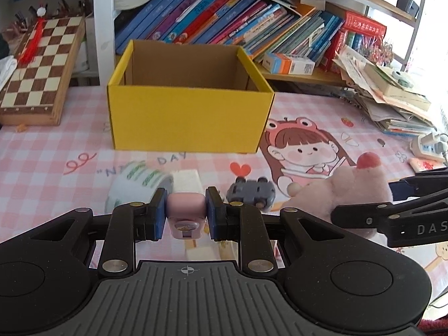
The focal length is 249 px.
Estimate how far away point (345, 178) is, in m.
0.171
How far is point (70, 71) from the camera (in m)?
0.476
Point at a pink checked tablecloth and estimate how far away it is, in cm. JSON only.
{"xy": [32, 169], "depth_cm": 33.9}
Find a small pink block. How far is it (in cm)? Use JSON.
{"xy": [186, 206], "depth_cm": 12.8}
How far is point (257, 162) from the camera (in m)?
0.402
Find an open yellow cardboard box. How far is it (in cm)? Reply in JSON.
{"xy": [188, 100], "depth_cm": 34.3}
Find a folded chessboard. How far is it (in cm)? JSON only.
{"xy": [44, 73], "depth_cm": 42.5}
